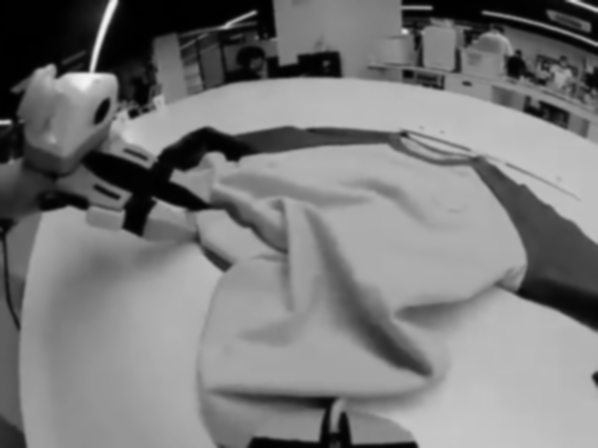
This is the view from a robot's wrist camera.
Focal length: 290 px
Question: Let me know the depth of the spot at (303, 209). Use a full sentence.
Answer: The z-distance from the camera to the spot at (303, 209) is 198 millimeters.

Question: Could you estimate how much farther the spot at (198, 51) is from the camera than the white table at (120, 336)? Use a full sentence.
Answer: Relative to the camera, the spot at (198, 51) is deeper than the white table at (120, 336) by 4906 millimeters.

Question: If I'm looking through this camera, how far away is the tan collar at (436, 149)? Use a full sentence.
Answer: The tan collar at (436, 149) appears at a camera distance of 347 millimeters.

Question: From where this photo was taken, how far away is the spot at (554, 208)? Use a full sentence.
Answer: The distance between the lens and the spot at (554, 208) is 223 millimeters.

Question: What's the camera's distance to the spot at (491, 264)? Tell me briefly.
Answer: The spot at (491, 264) is at a depth of 155 millimeters.

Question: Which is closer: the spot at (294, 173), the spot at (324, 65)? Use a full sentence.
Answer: Of the spot at (294, 173) and the spot at (324, 65), nearest the camera position is the spot at (294, 173).

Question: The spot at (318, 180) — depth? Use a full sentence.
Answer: The spot at (318, 180) has a depth from the camera of 268 millimeters.

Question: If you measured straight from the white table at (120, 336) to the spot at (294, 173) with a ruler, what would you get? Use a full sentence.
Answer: A straight line from the white table at (120, 336) to the spot at (294, 173) would be 207 millimeters long.

